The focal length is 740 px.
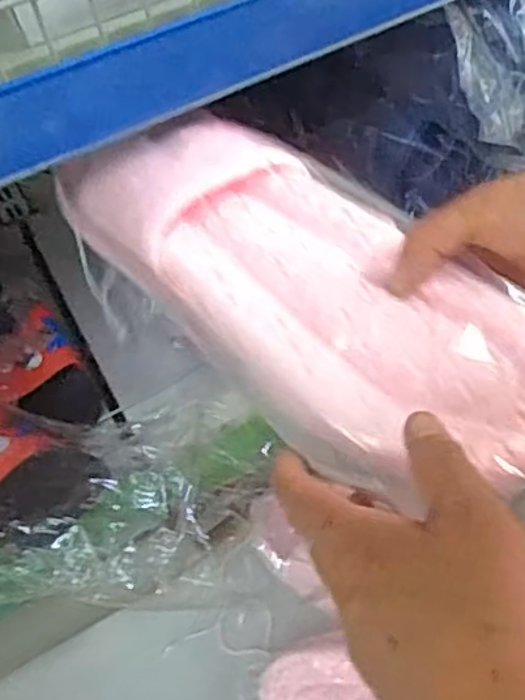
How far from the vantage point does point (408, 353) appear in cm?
33.5

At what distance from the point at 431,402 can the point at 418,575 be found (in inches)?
4.40

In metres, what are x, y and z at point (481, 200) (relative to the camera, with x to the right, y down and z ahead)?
(0.102, -0.070, 0.330)

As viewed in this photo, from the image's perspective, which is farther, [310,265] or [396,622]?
[310,265]

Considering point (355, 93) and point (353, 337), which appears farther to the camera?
point (355, 93)

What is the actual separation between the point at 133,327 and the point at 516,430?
1.248 feet

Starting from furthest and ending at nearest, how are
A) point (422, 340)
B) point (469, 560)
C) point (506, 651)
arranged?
point (422, 340)
point (469, 560)
point (506, 651)

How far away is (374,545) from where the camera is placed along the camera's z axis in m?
0.244

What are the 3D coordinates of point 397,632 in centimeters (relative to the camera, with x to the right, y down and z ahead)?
(4.2, 8.5, 22.3)

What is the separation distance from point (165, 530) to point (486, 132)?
0.329 m

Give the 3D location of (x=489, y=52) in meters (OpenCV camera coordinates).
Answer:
(0.151, -0.197, 0.467)

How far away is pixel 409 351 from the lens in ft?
1.099

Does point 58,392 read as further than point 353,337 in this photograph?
Yes

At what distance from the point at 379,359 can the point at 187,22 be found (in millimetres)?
197

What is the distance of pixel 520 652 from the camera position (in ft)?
0.656

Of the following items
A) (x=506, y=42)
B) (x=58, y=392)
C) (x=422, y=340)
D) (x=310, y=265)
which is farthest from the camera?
(x=58, y=392)

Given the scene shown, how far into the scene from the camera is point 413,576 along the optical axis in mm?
226

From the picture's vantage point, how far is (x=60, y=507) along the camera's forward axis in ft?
1.528

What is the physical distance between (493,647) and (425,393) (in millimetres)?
141

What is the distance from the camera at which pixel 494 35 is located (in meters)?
0.463

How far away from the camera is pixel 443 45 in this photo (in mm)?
501

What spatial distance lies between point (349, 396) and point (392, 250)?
84mm

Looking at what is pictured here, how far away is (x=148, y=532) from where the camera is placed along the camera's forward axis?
465mm
